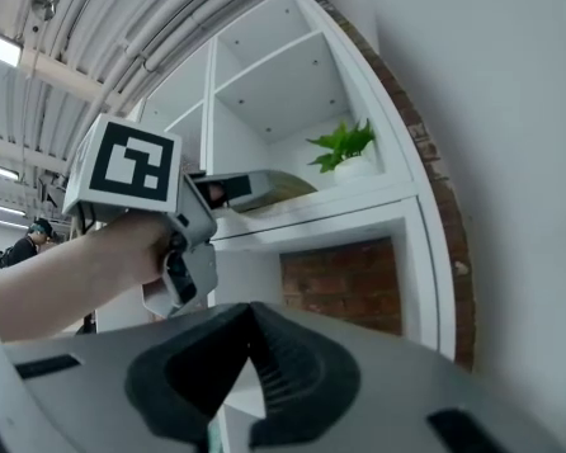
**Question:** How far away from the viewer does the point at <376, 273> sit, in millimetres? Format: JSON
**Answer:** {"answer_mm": 460}

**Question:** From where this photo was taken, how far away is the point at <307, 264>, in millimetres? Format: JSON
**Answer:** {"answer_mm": 535}

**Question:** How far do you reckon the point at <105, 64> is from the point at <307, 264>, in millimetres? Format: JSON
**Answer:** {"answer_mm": 2037}

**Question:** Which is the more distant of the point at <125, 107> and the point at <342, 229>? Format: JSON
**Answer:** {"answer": "point at <125, 107>"}

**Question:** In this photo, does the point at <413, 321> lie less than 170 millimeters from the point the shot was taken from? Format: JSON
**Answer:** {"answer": false}

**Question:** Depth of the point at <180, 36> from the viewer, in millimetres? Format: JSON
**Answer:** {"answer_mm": 716}

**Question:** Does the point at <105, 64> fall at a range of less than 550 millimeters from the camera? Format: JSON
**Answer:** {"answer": false}

